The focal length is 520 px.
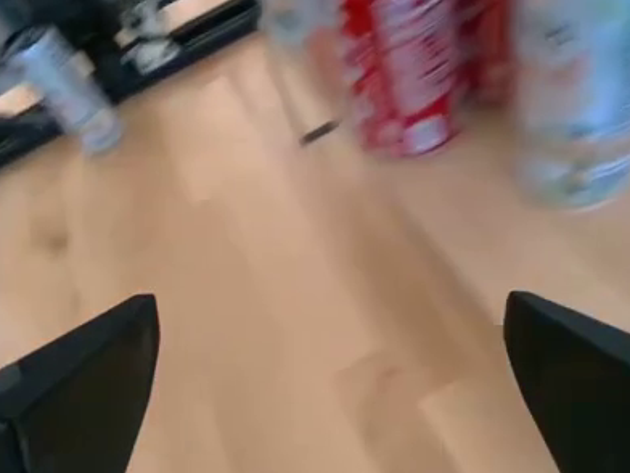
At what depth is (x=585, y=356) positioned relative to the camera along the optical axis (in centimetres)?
8.4

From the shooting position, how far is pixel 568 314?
9.5 cm

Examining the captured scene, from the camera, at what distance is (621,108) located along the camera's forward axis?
0.753 feet

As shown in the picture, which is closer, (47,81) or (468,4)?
(468,4)

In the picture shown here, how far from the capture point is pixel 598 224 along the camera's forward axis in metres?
0.25

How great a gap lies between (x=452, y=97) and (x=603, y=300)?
0.406 feet

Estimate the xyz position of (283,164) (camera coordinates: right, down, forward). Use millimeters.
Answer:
(-33, -74, 542)

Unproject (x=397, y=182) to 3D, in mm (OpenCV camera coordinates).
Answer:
(46, -30, 298)

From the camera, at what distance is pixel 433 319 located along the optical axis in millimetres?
403

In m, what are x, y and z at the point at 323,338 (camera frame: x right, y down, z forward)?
(0.006, 0.080, 0.417)

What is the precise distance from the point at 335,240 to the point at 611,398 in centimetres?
39.2

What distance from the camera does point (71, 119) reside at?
0.59m

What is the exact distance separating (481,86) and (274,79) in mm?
381

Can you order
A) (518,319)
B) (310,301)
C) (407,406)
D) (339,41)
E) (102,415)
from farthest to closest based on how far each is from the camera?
(310,301), (407,406), (339,41), (518,319), (102,415)

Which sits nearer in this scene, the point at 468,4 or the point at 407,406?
the point at 468,4

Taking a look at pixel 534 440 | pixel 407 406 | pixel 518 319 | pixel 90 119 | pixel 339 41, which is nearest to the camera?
pixel 518 319

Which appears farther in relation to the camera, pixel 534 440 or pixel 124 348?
pixel 534 440

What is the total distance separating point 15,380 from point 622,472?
86 millimetres

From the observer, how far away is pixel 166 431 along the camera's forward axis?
406mm

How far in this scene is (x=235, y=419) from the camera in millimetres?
398

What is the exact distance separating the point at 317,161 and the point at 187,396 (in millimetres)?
256

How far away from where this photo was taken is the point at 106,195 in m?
0.59

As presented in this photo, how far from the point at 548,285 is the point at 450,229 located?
2.12 inches
